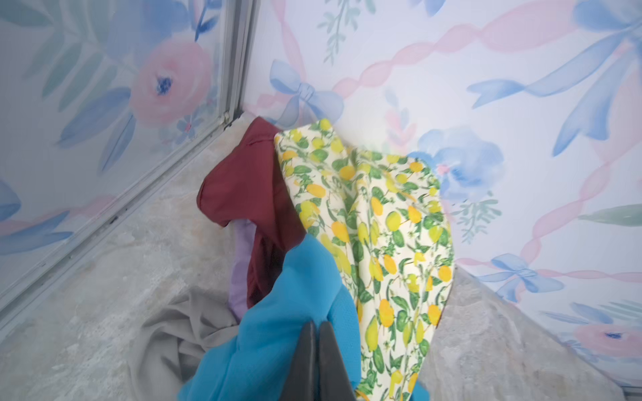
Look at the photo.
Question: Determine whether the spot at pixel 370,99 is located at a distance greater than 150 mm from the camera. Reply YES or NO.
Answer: YES

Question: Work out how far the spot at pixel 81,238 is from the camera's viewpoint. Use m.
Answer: I'd estimate 0.30 m.

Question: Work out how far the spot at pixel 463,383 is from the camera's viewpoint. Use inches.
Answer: Estimated at 15 in.

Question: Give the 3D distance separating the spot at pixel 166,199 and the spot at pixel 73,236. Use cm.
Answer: Around 12 cm, point to point.

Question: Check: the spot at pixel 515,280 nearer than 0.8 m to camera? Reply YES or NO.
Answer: YES

